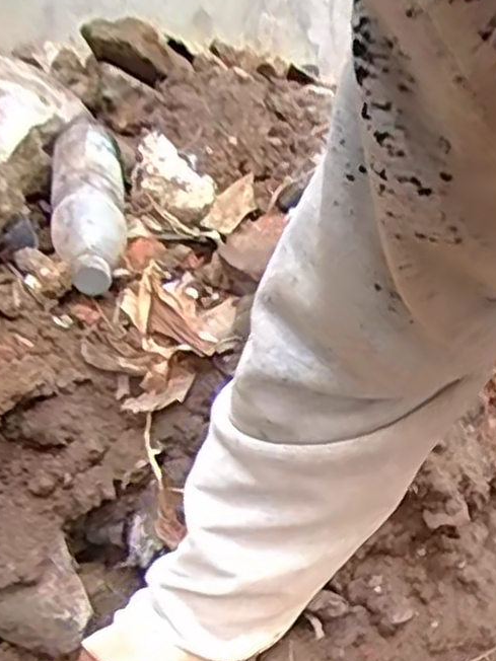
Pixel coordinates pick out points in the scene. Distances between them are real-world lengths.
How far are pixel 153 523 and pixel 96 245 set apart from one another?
0.835ft

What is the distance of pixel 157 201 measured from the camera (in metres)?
0.841

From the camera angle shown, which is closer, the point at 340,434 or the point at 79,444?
the point at 340,434

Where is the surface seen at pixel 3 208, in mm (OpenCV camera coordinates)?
(-197, -93, 694)

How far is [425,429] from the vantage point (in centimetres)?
36.7

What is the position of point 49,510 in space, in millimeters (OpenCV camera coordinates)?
(-172, 159, 672)

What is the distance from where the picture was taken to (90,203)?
768 millimetres

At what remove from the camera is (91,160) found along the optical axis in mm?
801

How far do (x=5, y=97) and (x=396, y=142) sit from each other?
0.604m

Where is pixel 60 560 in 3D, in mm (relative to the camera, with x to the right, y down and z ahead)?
(-166, 203, 670)

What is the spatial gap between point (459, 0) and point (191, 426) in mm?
551

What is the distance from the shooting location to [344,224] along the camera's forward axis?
317mm

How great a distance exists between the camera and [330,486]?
381 mm

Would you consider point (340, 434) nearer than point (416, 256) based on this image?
No

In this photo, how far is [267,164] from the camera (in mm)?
858

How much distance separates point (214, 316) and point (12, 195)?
19.4cm

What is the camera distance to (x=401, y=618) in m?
0.783

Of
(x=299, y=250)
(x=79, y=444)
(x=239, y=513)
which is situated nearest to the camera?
(x=299, y=250)

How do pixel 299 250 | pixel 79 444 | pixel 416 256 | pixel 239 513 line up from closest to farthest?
pixel 416 256
pixel 299 250
pixel 239 513
pixel 79 444

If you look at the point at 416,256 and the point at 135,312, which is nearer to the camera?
the point at 416,256

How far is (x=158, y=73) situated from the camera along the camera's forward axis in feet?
3.100

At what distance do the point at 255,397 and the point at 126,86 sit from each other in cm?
61.6

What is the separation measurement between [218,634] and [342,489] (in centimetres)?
13.6
